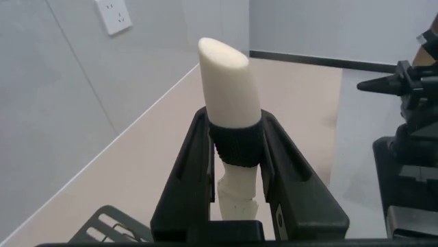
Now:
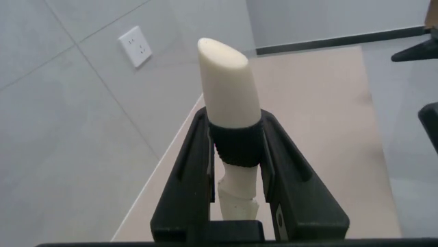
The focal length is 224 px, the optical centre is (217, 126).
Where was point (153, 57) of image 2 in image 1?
[132, 30]
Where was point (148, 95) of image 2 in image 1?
[118, 67]
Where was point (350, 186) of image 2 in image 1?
hidden
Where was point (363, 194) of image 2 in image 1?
hidden
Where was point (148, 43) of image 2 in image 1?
[130, 14]
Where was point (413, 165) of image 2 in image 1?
[368, 194]
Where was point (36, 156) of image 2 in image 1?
out of view
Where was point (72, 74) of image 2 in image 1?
[31, 23]
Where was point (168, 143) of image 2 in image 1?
[131, 120]
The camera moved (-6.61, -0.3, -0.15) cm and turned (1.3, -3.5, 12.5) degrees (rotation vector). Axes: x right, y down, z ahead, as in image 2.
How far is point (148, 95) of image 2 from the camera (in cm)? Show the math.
Same point in image 1: (118, 67)
Lens distortion: small
Corrected for the turn = (118, 67) rotated by (-1.3, 3.5, -12.5) degrees = (125, 94)
Parallax in x = 125 − 148 = -23 px
Pixels from centre = 125 − 217 = -92 px
Depth = (focal length × move right − pixels from centre × move ahead) / parallax = (224 × (-6.61) − (-92) × (-0.15)) / (-23) = (-1480.64 − 13.8) / (-23) = -1494.44 / (-23) = 65.0 cm
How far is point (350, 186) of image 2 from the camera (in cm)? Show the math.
Same point in image 1: hidden, so can't triangulate
Depth by eye ≈ 48.2 cm
